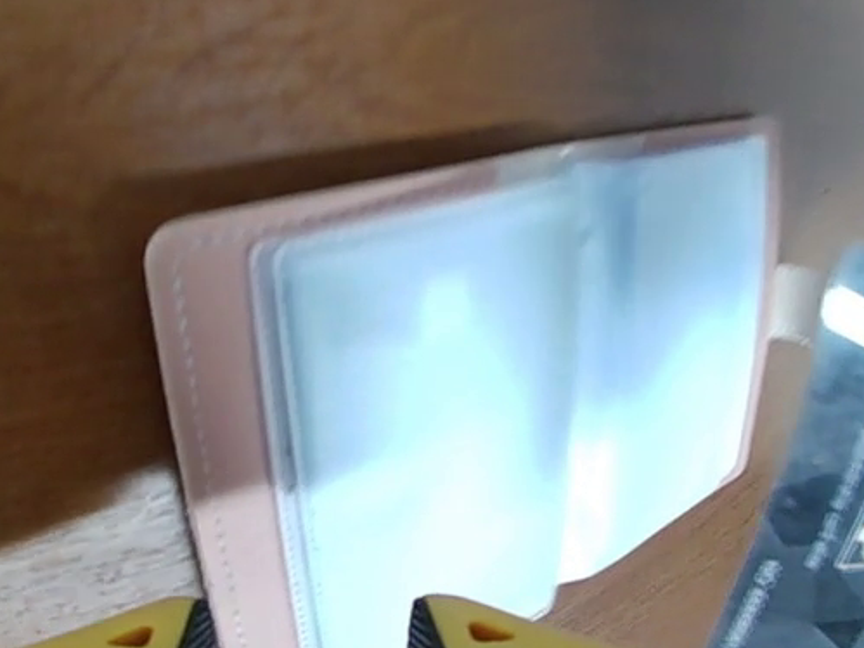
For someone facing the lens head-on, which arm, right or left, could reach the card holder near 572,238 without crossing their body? left
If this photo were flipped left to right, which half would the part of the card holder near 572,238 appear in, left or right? left
